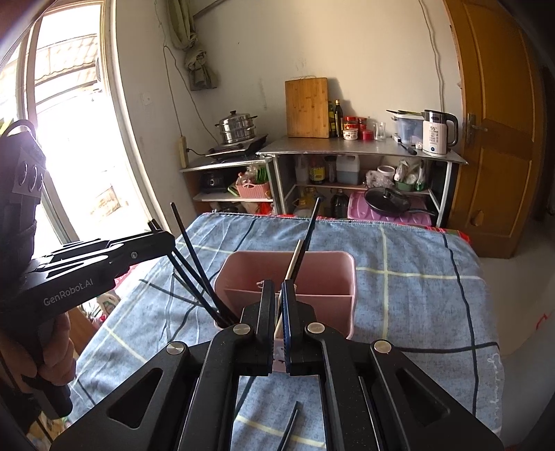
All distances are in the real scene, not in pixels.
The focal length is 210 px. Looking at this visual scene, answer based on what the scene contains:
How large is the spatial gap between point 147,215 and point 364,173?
159.6 centimetres

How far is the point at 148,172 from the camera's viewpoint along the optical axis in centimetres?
119.1

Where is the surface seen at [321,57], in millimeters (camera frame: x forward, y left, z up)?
(1059, -309, 1191)

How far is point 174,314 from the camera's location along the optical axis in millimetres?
353

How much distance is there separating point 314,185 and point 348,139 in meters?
0.414

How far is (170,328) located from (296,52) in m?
1.659

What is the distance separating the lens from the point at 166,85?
110.1 centimetres

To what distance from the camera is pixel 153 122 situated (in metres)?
1.119

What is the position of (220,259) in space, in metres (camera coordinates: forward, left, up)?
(0.474, 0.128, -0.060)

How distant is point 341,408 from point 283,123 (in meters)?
1.659

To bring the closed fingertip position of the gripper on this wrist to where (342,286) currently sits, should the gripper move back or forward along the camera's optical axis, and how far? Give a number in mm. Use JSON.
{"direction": "forward", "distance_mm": 106}

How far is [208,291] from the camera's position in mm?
213

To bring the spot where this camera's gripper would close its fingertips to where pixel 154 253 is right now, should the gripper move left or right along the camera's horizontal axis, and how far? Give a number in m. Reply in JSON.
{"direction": "left", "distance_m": 0.092}

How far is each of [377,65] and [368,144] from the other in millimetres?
613

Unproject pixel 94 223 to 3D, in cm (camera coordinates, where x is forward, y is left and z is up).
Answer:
(268.6, 314.1, 15.8)

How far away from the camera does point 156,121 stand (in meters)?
1.139

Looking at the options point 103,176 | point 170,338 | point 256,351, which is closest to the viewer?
point 256,351

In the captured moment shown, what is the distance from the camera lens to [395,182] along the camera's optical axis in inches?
49.17

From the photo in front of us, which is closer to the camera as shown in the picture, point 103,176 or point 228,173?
point 228,173

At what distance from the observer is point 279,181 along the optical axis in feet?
4.166

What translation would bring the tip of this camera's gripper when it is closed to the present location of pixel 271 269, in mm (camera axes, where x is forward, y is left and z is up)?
(130, 6, -8)

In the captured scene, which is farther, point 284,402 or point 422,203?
point 422,203

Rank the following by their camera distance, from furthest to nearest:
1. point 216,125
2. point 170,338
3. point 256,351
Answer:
point 216,125
point 170,338
point 256,351

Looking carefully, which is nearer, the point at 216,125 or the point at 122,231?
the point at 216,125

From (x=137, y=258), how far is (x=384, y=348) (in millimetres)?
153

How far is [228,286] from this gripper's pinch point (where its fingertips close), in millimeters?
130

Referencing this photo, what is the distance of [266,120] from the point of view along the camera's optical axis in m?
1.482
